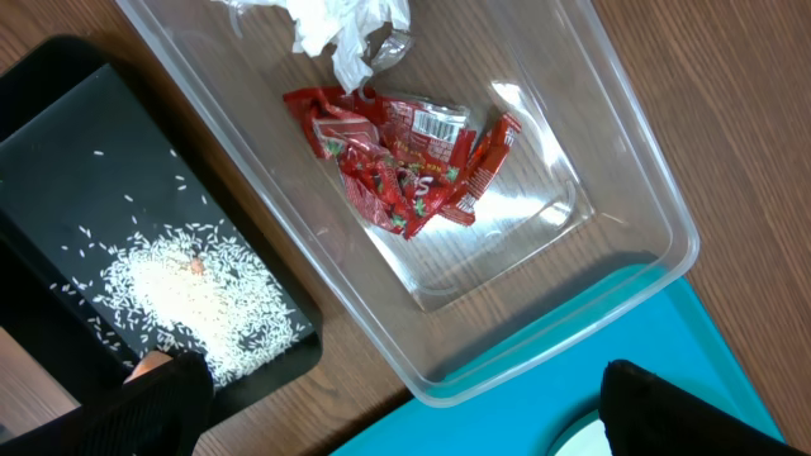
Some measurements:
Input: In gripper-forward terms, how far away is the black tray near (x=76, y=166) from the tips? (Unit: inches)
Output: About 8.6 inches.
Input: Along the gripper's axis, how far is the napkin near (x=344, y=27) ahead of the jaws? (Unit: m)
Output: About 0.191 metres.
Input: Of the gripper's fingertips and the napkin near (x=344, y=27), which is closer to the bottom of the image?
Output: The gripper's fingertips.
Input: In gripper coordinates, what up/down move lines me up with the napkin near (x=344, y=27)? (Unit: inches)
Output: Up 2.9 inches.
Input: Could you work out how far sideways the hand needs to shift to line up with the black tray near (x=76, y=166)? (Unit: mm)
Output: Left 243 millimetres.
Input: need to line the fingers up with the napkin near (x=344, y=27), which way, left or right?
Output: Left.
